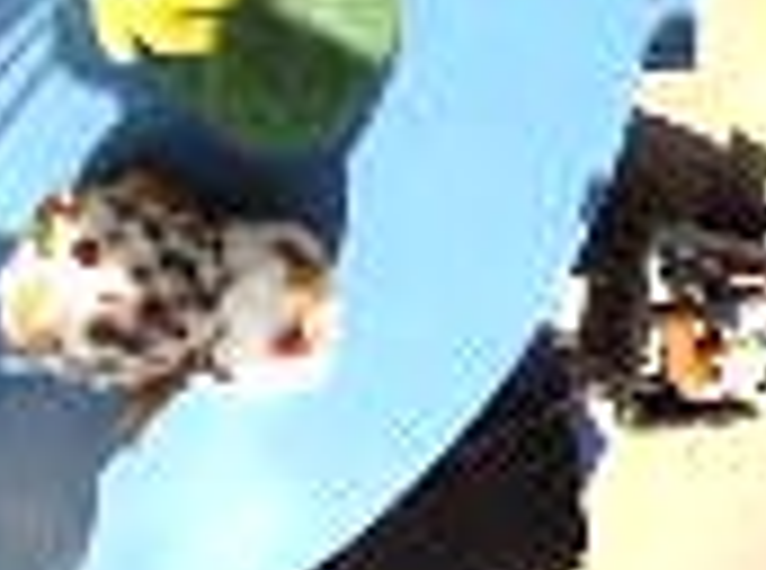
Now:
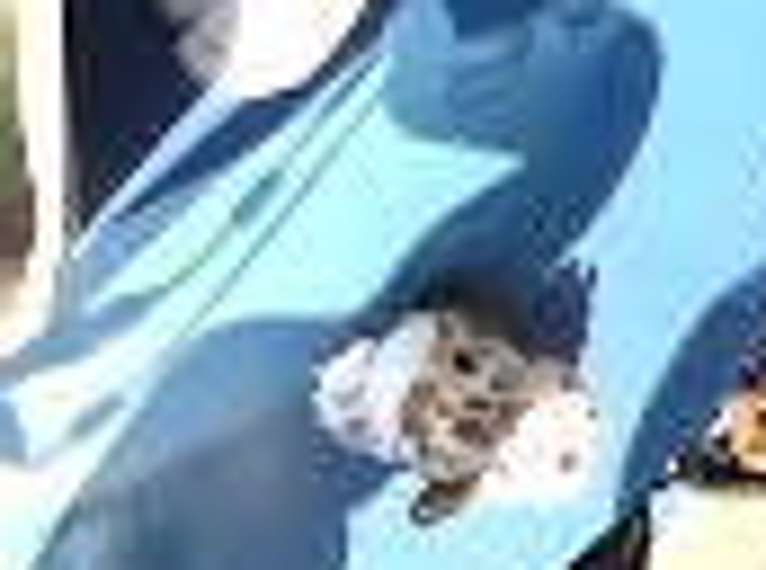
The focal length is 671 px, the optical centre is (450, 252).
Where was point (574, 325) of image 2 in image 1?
[339, 192]
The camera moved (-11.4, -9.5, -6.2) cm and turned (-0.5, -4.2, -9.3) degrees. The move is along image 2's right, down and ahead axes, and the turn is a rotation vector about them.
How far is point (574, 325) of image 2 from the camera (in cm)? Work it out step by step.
Same point in image 1: (339, 192)
Lens distortion: small
Without the rotation = (339, 192) rotated by (0.5, 4.2, 9.3) degrees = (400, 174)
Disparity in x = 400 - 574 = -174 px
Pixels from centre = 400 - 450 = -50 px
Depth = (focal length * move right - pixels from centre * move ahead) / disparity = (671 * (-11.4) - (-50) * (-6.2)) / (-174) = (-7649.4 - 310) / (-174) = -7959.4 / (-174) = 45.7 cm
